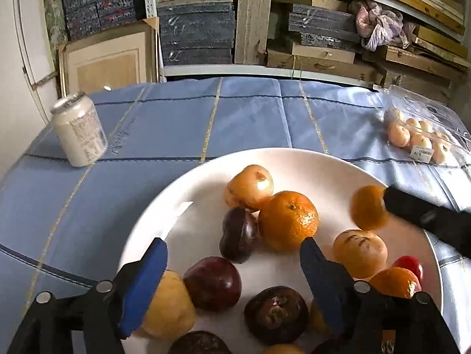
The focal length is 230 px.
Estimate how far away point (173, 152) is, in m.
0.281
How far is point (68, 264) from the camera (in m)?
0.169
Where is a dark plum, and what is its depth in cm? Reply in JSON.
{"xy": [239, 234], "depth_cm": 15.4}
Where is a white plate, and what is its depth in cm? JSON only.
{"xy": [166, 225], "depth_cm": 18.0}
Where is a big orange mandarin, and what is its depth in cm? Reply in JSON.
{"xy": [287, 220], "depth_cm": 15.9}
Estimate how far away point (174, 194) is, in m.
0.189
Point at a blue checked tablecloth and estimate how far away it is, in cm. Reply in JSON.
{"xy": [252, 113], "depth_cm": 34.4}
